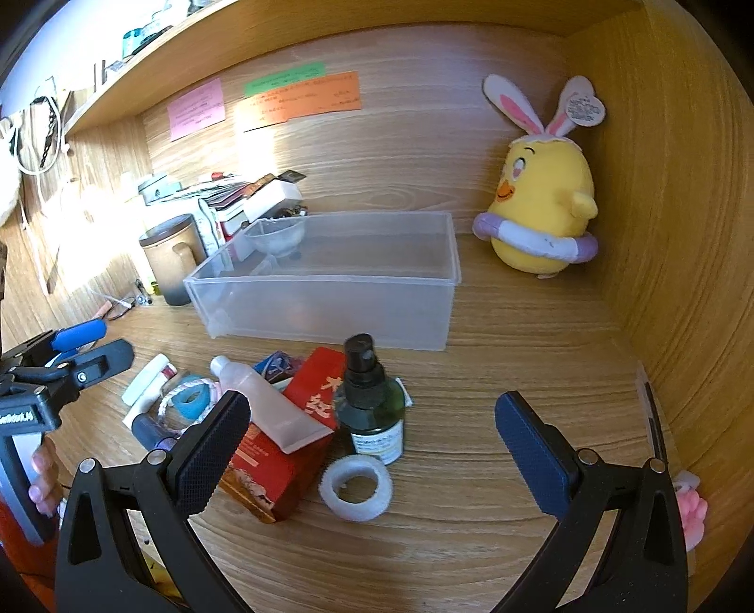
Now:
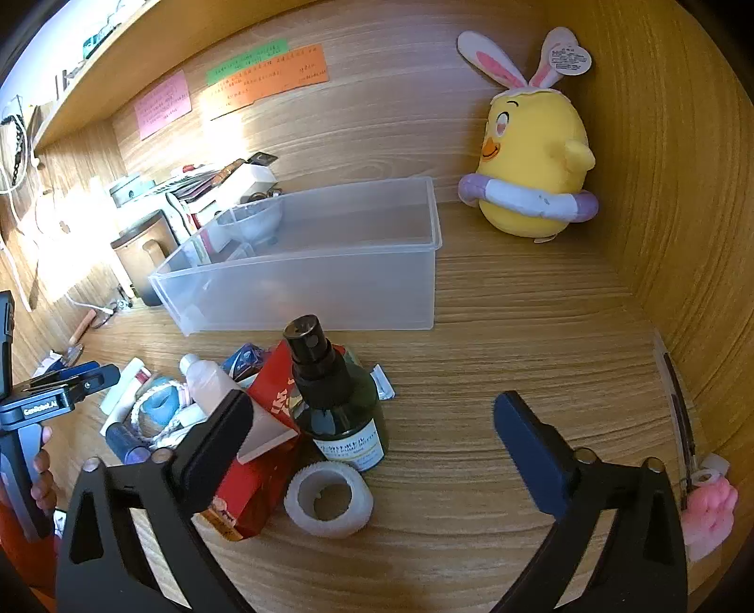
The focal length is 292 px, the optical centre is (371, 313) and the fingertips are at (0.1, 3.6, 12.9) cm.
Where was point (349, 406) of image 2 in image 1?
[382, 409]
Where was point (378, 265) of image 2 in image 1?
[405, 294]
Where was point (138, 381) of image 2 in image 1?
[164, 376]
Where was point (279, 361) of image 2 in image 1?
[311, 369]
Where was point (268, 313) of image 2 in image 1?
[296, 325]
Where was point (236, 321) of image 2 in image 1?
[264, 329]
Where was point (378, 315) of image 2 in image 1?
[398, 336]
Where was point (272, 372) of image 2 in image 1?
[304, 378]
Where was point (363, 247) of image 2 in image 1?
[387, 276]
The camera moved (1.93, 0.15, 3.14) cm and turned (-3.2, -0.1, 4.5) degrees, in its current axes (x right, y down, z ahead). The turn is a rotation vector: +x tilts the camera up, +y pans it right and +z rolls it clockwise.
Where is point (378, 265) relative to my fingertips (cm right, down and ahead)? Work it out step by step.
In image 1: (405, 294)
Lens distortion: small
Without the rotation = (405, 294) rotated by (3.2, 0.1, -4.5) degrees = (403, 275)
Shift in x = 403 - 378 = 25 px
Pixels from centre = 403 - 371 = 32 px
Depth = (focal length · move right - pixels from centre · move ahead) / shift = (292 · 1.93 - 32 · 3.14) / 25 = (563.56 - 100.48) / 25 = 463.08 / 25 = 18.5 cm
Right of the camera = (x - centre x) · depth / focal length = (378 - 371) · 18.5 / 292 = 0.4 cm
Down from the camera = (y - centre y) · depth / focal length = (265 - 313) · 18.5 / 292 = -3.0 cm
From the fingertips = (right, down, depth) - fingertips = (0.4, -3.0, 18.5) - (0.1, 3.6, 12.9) = (0.3, -6.6, 5.6) cm
Between the fingers? no
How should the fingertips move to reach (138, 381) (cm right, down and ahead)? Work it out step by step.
In image 1: (164, 376)
Lens distortion: too large to triangulate
Depth ≈ 20.4 cm
Right of the camera ≈ -22.0 cm
Down from the camera ≈ 6.4 cm
From the fingertips = (right, down, depth) - fingertips = (-22.0, 6.4, 20.4) - (0.1, 3.6, 12.9) = (-22.1, 2.8, 7.5) cm
Between the fingers? no
